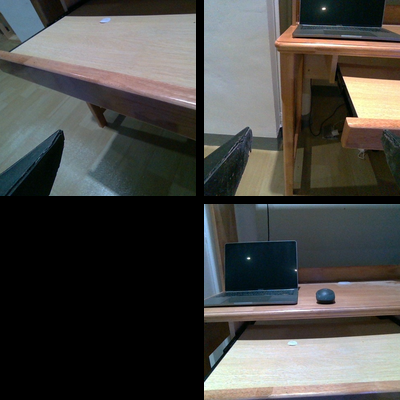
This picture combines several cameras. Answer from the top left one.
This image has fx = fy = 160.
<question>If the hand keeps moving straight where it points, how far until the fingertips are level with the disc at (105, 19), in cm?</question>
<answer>The disc at (105, 19): 30.9 cm.</answer>
